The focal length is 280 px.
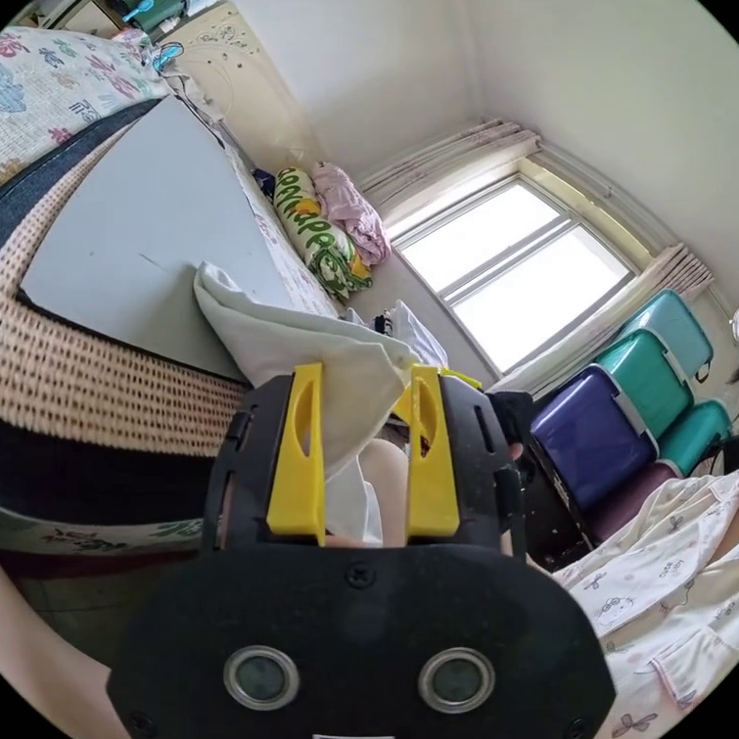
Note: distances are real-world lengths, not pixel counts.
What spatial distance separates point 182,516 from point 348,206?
1.78 meters

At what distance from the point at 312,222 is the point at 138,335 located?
1593 millimetres

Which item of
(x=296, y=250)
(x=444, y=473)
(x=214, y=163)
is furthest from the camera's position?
(x=296, y=250)

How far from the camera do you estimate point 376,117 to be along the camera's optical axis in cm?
193.4

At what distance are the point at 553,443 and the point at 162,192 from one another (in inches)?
47.74

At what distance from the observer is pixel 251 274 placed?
17.17 inches

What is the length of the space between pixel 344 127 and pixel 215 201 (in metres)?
2.31

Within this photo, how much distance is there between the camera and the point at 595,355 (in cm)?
126.6

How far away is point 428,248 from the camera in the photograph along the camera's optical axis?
7.515 feet

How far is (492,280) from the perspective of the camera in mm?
1977

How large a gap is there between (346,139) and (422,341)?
7.728ft

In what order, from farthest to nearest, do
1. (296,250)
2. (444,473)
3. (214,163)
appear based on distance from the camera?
(296,250), (214,163), (444,473)

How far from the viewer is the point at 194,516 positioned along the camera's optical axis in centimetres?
14.7

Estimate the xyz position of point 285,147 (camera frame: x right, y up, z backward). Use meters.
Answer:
(-0.719, 1.879, -1.814)

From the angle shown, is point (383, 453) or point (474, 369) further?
point (474, 369)

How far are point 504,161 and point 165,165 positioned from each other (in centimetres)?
283.7

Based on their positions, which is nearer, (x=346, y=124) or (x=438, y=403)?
(x=438, y=403)

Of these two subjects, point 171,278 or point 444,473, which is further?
point 171,278

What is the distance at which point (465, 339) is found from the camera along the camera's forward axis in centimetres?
174.2

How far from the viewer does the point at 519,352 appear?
5.829 ft

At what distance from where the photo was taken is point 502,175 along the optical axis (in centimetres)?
215.2

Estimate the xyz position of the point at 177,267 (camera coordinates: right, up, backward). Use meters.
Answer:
(-0.207, 0.108, -0.242)

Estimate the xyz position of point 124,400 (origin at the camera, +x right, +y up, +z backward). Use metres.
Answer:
(-0.151, -0.021, -0.129)
